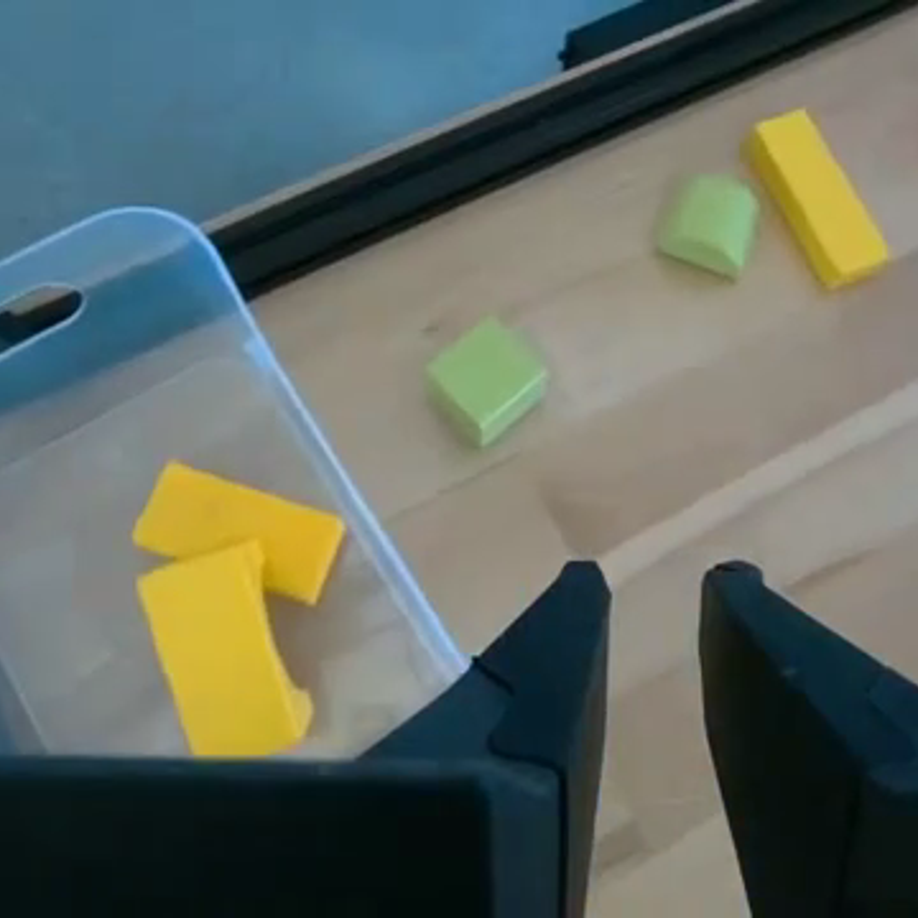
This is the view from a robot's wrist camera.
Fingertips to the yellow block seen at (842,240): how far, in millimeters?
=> Something like 254 mm.
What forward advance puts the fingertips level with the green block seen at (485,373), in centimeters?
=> 17.3 cm in the pointing direction.
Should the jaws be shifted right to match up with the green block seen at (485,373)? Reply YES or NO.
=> NO.
